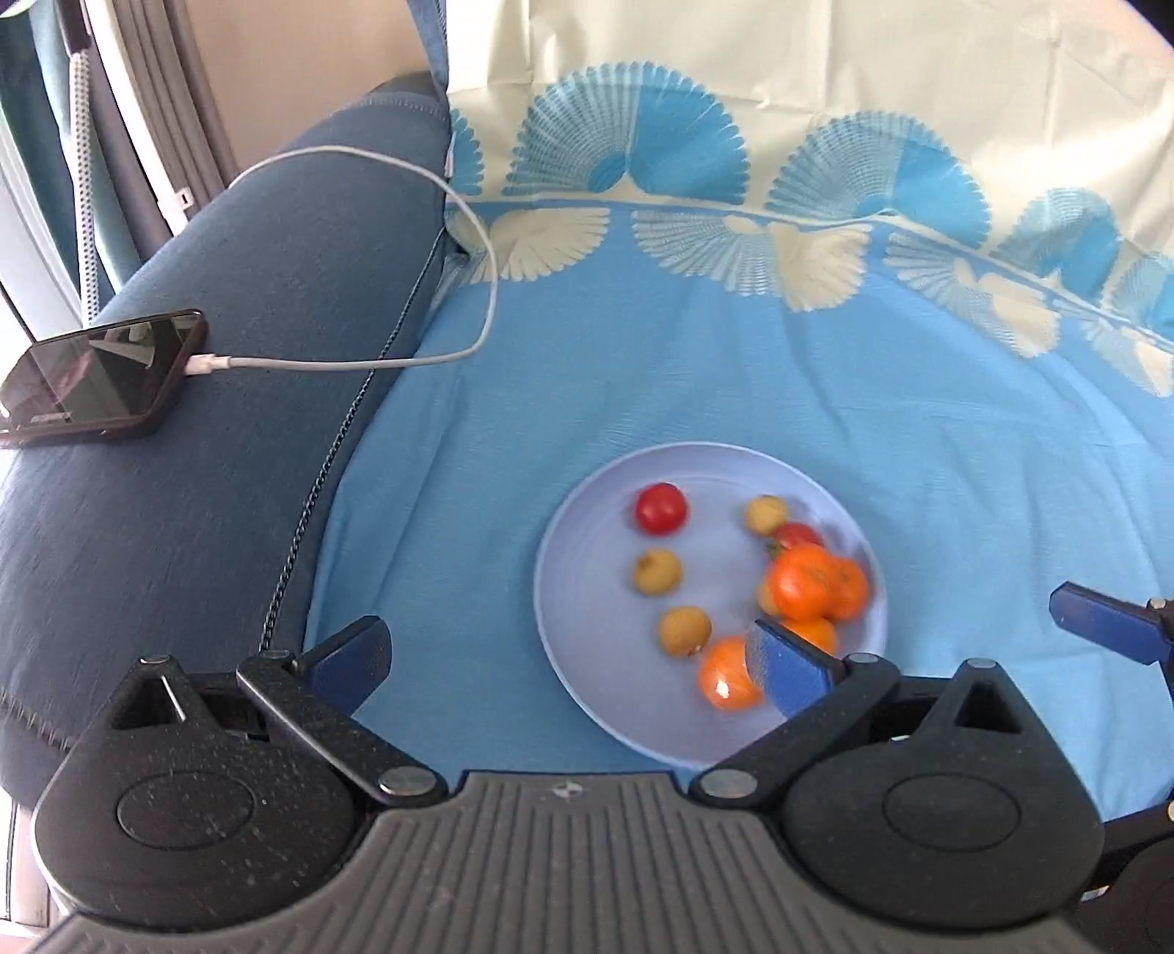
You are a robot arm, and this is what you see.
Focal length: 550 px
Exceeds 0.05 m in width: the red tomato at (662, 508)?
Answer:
no
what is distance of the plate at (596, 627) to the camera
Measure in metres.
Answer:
0.28 m
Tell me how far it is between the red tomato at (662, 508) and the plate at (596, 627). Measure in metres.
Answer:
0.08 m
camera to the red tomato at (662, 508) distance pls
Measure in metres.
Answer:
0.31 m
